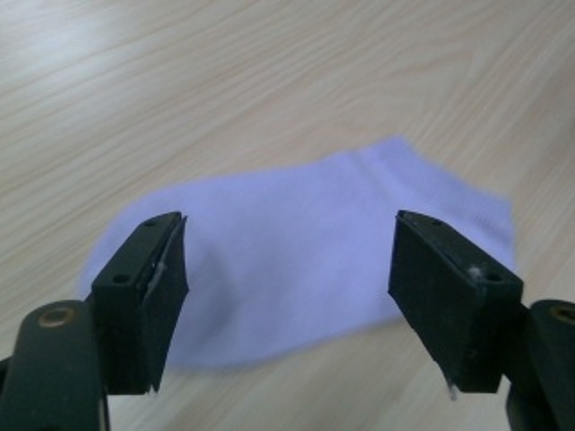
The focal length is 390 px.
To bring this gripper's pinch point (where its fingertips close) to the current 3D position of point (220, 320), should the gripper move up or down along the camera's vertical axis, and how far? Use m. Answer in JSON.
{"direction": "down", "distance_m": 0.034}

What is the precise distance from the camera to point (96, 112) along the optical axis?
0.612 ft

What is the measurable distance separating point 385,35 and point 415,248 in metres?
0.213

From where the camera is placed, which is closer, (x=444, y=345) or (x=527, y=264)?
(x=444, y=345)

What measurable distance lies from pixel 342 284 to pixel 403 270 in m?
0.077

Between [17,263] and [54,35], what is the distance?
0.437 feet

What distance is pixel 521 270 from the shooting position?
196 millimetres

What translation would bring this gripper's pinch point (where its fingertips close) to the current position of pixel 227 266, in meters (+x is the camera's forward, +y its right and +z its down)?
(0.050, -0.025, 0.014)

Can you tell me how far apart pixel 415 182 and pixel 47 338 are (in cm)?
18.4

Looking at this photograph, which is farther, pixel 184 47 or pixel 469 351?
pixel 184 47

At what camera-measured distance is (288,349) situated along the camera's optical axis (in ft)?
0.508

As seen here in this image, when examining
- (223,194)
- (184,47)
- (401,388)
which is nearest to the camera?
(401,388)

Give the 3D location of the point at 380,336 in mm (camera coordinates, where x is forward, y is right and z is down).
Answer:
(165, 38, 50)

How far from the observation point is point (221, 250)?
6.58 inches

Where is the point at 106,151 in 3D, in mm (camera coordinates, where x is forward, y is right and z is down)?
(178, -86, -30)

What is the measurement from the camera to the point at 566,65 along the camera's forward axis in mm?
283

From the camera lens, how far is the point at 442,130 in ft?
0.751

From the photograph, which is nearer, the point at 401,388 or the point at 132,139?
the point at 401,388

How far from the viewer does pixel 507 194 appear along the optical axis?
8.50 inches

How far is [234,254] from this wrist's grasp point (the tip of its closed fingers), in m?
0.059

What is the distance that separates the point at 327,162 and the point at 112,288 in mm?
148

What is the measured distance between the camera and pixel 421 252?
0.290ft

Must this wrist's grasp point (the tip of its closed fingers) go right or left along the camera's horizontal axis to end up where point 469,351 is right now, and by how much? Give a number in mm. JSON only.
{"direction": "right", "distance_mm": 34}

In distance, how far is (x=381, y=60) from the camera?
0.247 m

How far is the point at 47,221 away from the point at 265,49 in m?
0.153

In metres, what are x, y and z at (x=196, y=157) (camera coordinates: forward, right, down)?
(0.186, -0.044, -0.028)

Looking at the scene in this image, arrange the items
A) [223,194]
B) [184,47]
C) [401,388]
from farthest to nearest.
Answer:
[184,47] → [223,194] → [401,388]
